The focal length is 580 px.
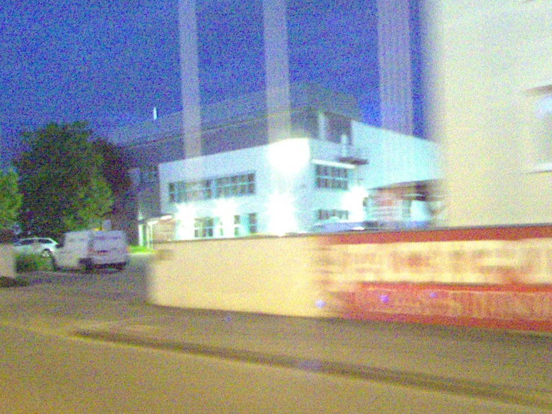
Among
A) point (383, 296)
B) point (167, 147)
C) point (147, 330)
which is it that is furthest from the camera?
point (167, 147)

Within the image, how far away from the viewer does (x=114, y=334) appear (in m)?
10.1

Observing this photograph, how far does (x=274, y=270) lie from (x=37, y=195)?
43.4 meters

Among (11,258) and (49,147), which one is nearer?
(11,258)

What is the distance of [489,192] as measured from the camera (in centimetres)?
1048

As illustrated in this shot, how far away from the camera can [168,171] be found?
56.6 meters

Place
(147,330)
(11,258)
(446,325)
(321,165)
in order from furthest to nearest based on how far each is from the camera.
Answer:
(321,165)
(11,258)
(147,330)
(446,325)

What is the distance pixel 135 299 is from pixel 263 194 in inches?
1320

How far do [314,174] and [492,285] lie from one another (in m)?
38.3

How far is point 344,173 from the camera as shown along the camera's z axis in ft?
166

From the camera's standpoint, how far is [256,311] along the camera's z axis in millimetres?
10932

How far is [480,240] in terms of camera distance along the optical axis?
26.6 feet

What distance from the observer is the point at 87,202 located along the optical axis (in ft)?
157

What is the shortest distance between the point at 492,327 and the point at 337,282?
2.71 meters

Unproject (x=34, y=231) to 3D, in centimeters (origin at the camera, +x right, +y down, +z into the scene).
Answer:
(-1983, 199, 4783)

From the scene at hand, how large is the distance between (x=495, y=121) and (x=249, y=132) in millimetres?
40050

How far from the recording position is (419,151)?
200 feet

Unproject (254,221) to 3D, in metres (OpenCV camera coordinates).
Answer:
(-1.84, 1.23, 50.84)

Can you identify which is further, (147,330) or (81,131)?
(81,131)

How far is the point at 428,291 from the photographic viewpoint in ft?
28.2

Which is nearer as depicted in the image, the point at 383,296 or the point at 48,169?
the point at 383,296

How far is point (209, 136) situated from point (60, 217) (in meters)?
14.5

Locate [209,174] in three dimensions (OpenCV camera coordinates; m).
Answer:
(-6.06, -2.79, 52.82)
